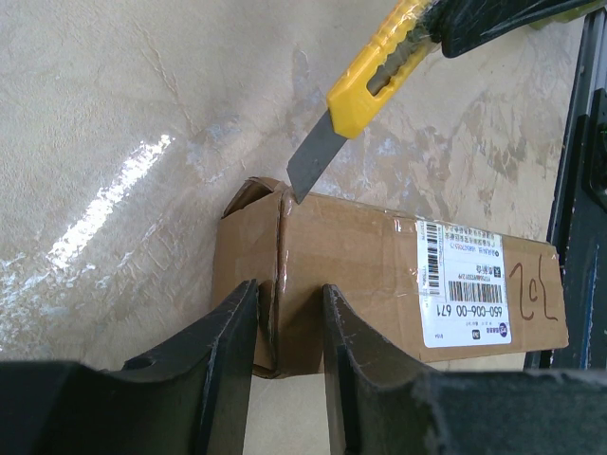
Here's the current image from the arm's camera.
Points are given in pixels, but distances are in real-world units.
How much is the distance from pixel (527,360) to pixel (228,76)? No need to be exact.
37 cm

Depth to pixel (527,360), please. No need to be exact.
36 cm

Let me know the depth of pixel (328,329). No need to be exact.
11 cm

